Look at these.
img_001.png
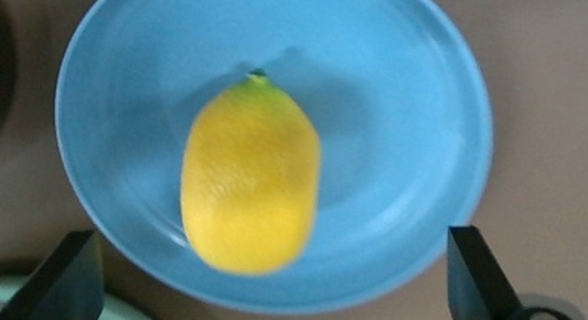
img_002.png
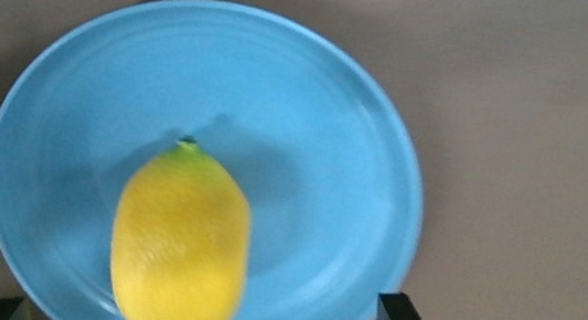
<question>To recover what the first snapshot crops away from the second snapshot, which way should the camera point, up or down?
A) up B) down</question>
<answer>A</answer>
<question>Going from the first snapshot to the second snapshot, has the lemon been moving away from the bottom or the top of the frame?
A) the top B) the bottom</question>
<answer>A</answer>
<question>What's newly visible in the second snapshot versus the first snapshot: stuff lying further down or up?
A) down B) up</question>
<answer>B</answer>
